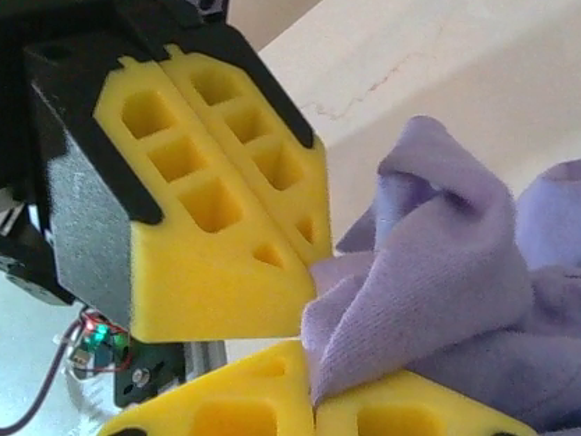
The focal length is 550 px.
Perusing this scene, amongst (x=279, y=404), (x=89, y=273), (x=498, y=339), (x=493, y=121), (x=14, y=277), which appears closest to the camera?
(x=279, y=404)

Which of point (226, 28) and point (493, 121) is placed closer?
point (226, 28)

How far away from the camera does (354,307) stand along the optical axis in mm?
78

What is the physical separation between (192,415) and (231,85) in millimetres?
80

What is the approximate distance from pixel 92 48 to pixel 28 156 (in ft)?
0.120

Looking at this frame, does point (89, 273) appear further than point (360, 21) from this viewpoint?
No

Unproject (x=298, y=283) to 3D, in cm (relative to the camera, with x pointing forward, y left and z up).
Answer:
(10.9, -0.2, -1.3)

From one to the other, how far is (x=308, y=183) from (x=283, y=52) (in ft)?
1.661

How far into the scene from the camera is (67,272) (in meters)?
0.135

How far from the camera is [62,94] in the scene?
0.107 metres

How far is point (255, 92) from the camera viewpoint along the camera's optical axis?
0.128 metres

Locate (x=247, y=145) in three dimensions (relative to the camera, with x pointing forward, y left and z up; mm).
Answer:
(120, 9, 16)

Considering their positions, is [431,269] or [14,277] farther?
[14,277]

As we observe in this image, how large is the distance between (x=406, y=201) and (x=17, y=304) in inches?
26.60

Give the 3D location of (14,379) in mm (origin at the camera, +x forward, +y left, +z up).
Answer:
(586, 284, -166)

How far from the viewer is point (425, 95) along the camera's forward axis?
0.418 metres

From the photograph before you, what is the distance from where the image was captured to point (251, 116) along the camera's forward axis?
12.7 centimetres

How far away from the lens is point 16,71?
0.120 m

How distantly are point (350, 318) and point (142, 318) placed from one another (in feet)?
0.172

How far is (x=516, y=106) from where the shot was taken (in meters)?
0.357

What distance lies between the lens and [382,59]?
47.8cm

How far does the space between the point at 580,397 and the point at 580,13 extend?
1.124 ft

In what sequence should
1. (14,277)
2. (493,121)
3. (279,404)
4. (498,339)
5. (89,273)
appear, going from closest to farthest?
(279,404) < (498,339) < (89,273) < (493,121) < (14,277)
